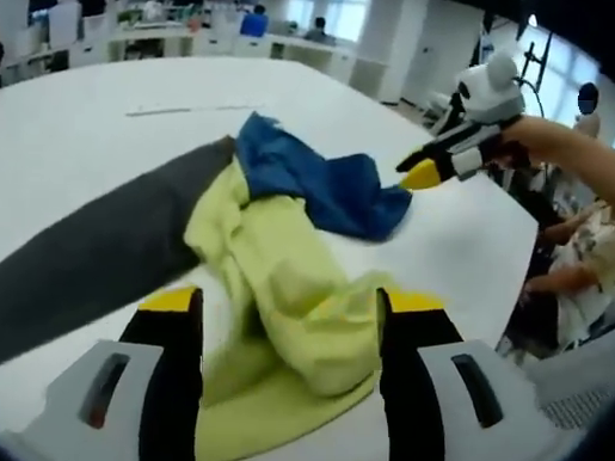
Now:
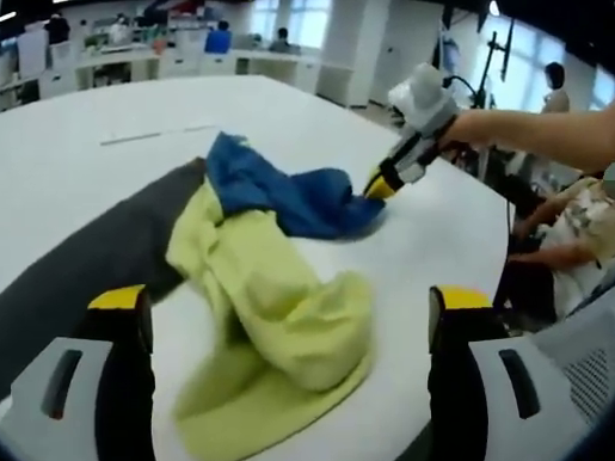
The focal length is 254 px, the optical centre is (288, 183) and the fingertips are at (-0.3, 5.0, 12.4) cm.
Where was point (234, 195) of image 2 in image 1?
[263, 178]
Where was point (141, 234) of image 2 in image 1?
[160, 210]
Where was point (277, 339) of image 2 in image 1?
[297, 338]
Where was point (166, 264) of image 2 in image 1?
[183, 244]
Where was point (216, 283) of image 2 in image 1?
[238, 271]
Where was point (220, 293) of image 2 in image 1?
[241, 281]
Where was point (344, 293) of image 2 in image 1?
[371, 294]
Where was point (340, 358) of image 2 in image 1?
[360, 364]
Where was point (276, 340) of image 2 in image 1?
[295, 339]
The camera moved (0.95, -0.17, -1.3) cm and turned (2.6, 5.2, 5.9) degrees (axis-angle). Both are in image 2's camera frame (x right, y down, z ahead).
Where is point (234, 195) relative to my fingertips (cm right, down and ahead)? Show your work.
In image 1: (263, 178)
Lens distortion: small
Corrected for the turn = (263, 178) rotated by (-2.6, -5.2, -5.9) degrees = (240, 193)
Parallax in x = 240 - 234 = 6 px, too small to triangulate
Estimated depth ≈ 26.8 cm
Right of the camera = (x - centre x) × depth / focal length = (234 - 288) × 26.8 / 254 = -5.7 cm
Down from the camera = (y - centre y) × depth / focal length = (195 - 183) × 26.8 / 254 = 1.3 cm
From the fingertips = (right, down, depth) - fingertips = (-5.7, 1.3, 26.8) - (-0.3, 5.0, 12.4) = (-5.4, -3.7, 14.4) cm
Between the fingers? no
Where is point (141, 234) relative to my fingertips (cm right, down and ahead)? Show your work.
In image 1: (160, 210)
Lens distortion: too large to triangulate
Estimated depth ≈ 22.6 cm
Right of the camera ≈ -15.2 cm
Down from the camera ≈ 5.3 cm
From the fingertips = (right, down, depth) - fingertips = (-15.2, 5.3, 22.6) - (-0.3, 5.0, 12.4) = (-14.9, 0.3, 10.2) cm
Between the fingers? no
